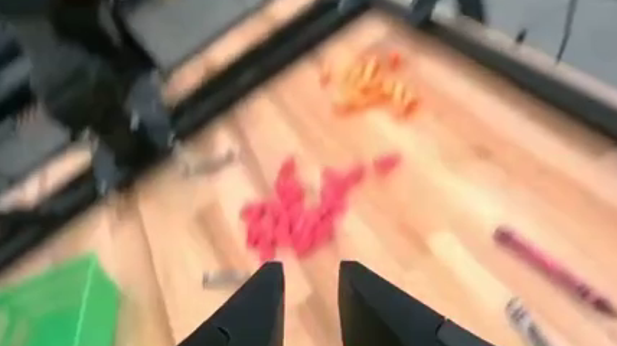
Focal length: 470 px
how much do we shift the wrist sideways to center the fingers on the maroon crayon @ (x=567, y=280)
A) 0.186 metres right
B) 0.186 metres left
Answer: A)
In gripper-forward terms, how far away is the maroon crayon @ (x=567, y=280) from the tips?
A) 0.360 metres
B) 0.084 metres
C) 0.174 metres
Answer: C)
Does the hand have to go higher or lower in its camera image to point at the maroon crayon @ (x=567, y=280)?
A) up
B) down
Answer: B)
